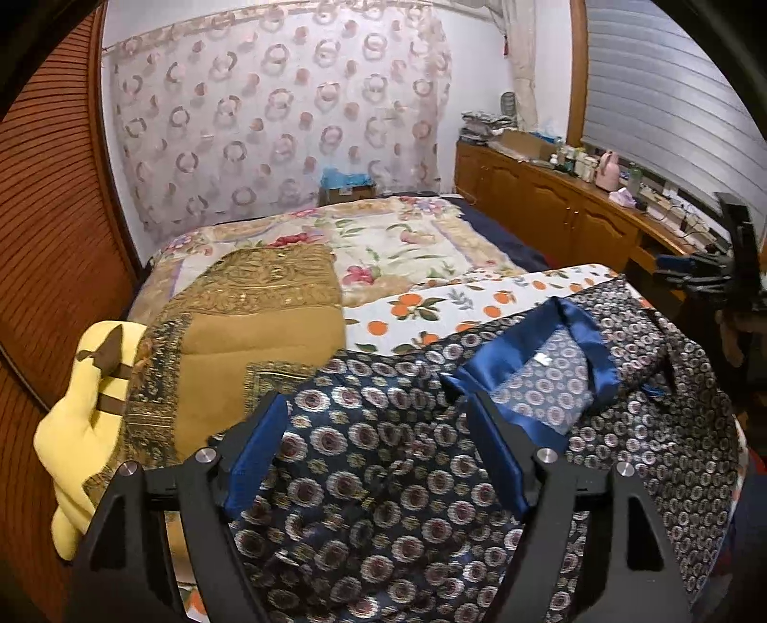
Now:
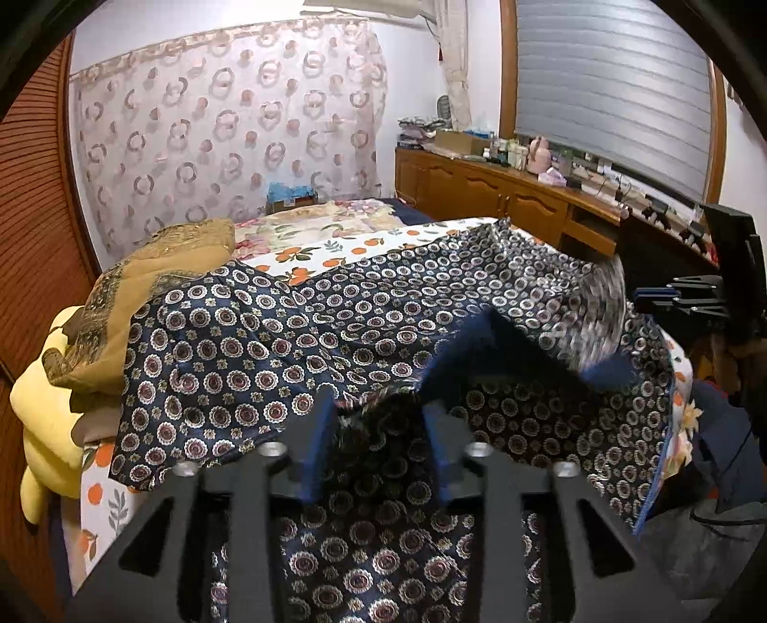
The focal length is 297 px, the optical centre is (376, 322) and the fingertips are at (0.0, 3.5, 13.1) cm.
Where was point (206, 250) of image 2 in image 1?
[311, 314]
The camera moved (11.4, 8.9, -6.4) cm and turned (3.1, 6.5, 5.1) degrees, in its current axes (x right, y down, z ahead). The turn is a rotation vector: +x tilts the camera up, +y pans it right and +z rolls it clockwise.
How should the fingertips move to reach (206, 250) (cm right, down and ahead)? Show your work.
In image 1: (311, 314)
Lens distortion: too large to triangulate
Depth ≈ 27.8 cm
Right of the camera ≈ -18.5 cm
Down from the camera ≈ -7.8 cm
Offset = (right, down, depth) - fingertips = (-18.5, -7.8, 27.8) - (0.0, 3.5, 13.1) = (-18.5, -11.3, 14.7) cm
Is that point where the fingertips would close? no
